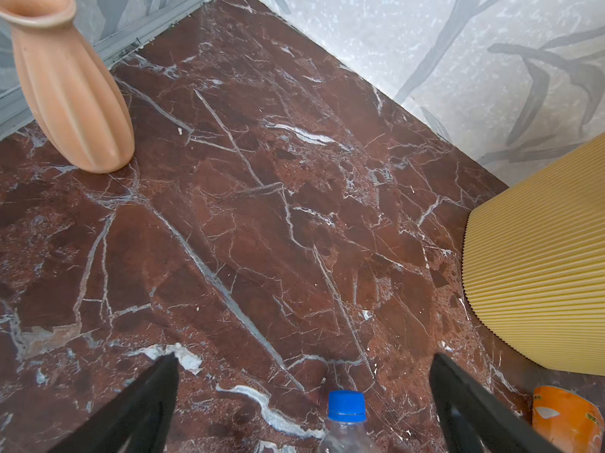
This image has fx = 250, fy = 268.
**Could you estimate how far the orange vase at (71,90) is from the camera? A rough figure will do.**
6 inches

**how far away is point (587,224) from the camera in this shot
A rough figure will do.**
9 inches

**which one closer to camera, the blue-capped bottle at (346,407) or point (505,122)?**
the blue-capped bottle at (346,407)

**Guess how far point (563,162) is from the lens. A rough figure will do.**
12 inches

**How much extra distance from the camera does point (543,123) have compared with point (227,55)? A rough figure will do.**
3 inches

**For this image, is the camera closer to point (587,40) or not, when compared with point (96,400)? (Y/N)**
N

